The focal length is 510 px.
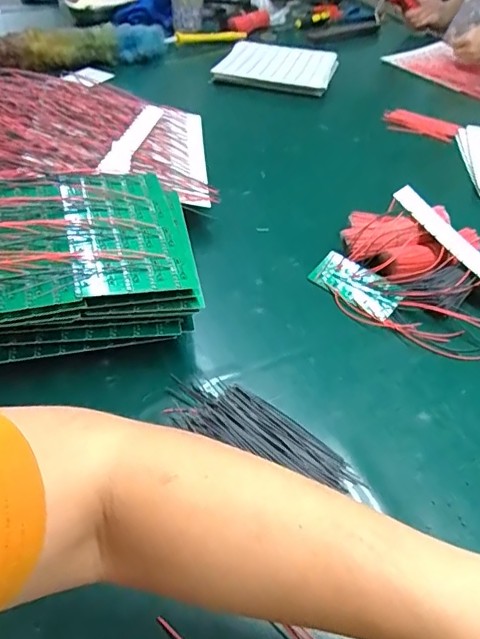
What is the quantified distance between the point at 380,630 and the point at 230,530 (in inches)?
3.20

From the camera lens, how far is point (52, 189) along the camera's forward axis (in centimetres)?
50.4

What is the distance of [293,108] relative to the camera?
94.2 cm

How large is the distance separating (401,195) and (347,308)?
0.500 ft

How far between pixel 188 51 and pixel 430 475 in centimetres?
111.4

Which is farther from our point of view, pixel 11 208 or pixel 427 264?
pixel 427 264

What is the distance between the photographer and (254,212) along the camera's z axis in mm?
677

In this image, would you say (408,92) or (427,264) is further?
(408,92)

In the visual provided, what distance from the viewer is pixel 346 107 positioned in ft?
3.109

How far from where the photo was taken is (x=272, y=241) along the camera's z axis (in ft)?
2.074

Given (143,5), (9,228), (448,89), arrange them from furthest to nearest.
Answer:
(143,5), (448,89), (9,228)

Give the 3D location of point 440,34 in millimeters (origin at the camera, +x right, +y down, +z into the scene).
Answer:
(503, -716, 1280)

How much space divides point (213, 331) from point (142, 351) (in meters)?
0.072

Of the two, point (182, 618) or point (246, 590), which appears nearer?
point (246, 590)

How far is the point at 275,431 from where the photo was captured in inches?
16.64

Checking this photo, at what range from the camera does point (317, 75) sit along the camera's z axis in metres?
1.022

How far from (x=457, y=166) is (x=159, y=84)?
741mm

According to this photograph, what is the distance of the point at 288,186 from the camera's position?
74.9 centimetres

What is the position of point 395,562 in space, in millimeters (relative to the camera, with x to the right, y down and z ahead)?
(70, 110, 230)

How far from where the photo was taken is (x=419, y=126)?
884mm

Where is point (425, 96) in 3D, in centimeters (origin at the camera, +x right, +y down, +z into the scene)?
(37.2, -44.8, 102.2)

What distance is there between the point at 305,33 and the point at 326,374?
1.101 meters

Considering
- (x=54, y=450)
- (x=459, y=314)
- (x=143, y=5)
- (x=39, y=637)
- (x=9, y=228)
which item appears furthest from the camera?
(x=143, y=5)
